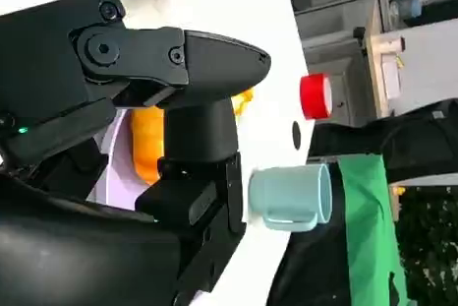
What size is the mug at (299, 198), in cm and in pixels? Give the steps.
Physical size ~ 11.2 cm
Opposite edges: (249, 203), (331, 195)
Size in pixels = sqrt((331 - 249)**2 + (203 - 195)**2) = 82 px
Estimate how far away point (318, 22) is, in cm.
212.3
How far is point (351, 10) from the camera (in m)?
2.021
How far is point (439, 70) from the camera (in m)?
1.991
